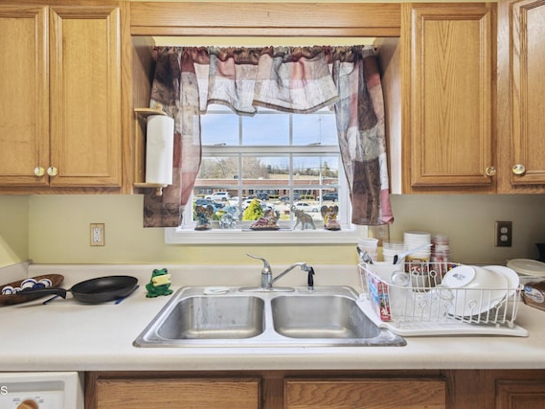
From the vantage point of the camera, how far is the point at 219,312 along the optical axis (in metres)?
1.38

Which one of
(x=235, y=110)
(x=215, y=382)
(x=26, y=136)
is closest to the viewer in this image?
(x=215, y=382)

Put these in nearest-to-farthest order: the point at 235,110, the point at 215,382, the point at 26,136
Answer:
the point at 215,382, the point at 26,136, the point at 235,110

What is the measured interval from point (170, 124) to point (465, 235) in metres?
1.59

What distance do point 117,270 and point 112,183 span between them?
1.77ft

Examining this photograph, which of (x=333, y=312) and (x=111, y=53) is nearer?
(x=111, y=53)

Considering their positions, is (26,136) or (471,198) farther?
(471,198)

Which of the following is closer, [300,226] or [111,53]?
[111,53]

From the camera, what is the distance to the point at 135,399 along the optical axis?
2.76ft

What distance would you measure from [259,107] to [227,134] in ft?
0.78

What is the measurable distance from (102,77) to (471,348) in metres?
1.63

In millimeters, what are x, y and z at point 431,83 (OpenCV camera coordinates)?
(652, -497, 1212)

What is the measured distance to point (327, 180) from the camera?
5.61 ft

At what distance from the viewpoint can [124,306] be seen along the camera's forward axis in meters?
1.22

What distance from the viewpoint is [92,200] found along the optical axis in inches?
58.7

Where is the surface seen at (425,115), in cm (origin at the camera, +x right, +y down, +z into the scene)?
(63, -37, 121)

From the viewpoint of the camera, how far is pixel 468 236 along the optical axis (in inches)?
61.8

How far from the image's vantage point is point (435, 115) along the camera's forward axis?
1212 mm

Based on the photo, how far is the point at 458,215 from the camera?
1.56 m

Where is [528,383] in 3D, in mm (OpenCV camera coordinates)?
(768, 539, 897)

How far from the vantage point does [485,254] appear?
157 centimetres

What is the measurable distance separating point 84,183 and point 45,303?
22.3 inches

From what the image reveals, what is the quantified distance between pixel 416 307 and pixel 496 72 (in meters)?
1.00
